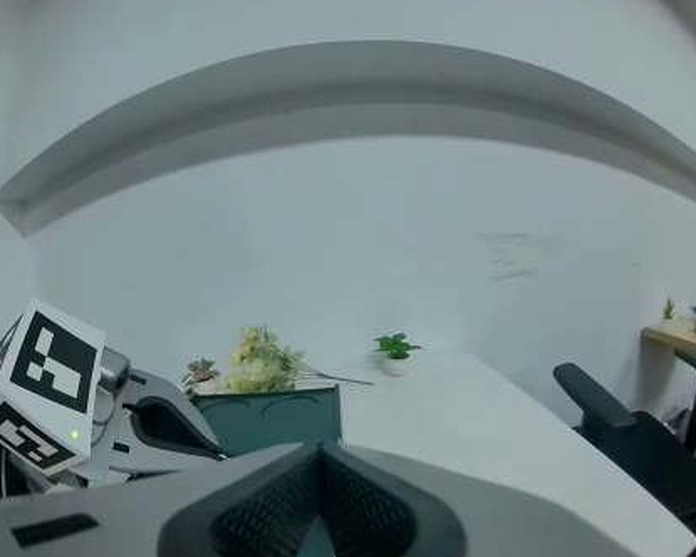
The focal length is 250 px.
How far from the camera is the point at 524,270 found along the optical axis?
64.1 cm

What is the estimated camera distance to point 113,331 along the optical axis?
583 millimetres

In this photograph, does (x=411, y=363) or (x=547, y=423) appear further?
(x=411, y=363)

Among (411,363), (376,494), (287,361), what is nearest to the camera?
(376,494)

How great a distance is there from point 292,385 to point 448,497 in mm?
476

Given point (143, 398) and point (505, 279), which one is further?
point (505, 279)

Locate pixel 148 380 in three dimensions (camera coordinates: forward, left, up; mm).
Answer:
(173, 178, -84)

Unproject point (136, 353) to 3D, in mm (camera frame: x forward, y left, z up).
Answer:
(590, 635, -203)

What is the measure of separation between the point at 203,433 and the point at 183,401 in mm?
36

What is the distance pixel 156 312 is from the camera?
0.591m

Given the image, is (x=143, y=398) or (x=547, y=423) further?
(x=547, y=423)

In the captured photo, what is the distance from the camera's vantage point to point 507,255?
0.636m

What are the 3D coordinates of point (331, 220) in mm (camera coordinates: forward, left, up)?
(608, 39, 139)

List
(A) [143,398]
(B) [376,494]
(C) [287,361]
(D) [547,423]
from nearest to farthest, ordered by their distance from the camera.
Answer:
(B) [376,494]
(A) [143,398]
(D) [547,423]
(C) [287,361]

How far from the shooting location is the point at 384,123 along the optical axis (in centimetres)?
60.7

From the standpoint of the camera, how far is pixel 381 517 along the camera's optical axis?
0.056 meters

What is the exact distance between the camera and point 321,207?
23.87 inches

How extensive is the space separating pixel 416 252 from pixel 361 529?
1.979 ft

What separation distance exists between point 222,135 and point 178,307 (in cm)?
47.1

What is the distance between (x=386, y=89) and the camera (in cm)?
60.3

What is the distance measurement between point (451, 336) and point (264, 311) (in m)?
0.492

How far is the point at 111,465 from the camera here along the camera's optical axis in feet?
0.331

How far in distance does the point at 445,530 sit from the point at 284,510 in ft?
0.184
